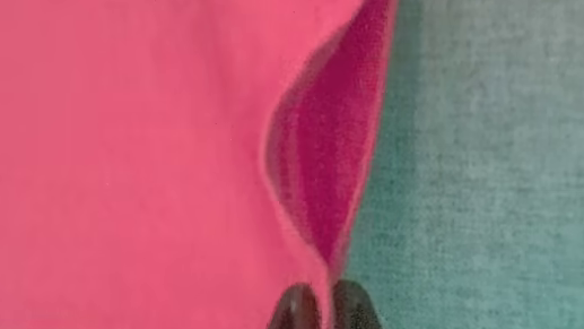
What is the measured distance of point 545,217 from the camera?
4.11 inches

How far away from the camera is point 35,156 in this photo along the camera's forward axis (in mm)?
145

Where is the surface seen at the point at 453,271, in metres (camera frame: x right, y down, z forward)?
(0.033, 0.022, 0.111)

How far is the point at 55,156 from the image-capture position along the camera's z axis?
14.3 centimetres

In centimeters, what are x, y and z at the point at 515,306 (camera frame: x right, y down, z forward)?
(4.5, 2.8, 10.6)

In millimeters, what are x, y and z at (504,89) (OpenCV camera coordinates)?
(40, -14, 107)

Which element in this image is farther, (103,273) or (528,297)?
(103,273)

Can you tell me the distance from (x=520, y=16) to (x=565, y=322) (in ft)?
0.19

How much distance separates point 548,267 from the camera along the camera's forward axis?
0.342ft

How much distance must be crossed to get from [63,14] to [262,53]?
5.3 cm

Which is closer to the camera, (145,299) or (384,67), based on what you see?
(384,67)

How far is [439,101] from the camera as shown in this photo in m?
0.11

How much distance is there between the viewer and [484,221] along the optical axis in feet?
0.36

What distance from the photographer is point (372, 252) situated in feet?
0.38

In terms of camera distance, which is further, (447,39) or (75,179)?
(75,179)

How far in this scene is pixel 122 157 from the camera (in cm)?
13.5

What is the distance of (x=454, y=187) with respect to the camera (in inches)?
4.35

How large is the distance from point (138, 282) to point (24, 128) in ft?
0.16

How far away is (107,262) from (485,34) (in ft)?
0.33
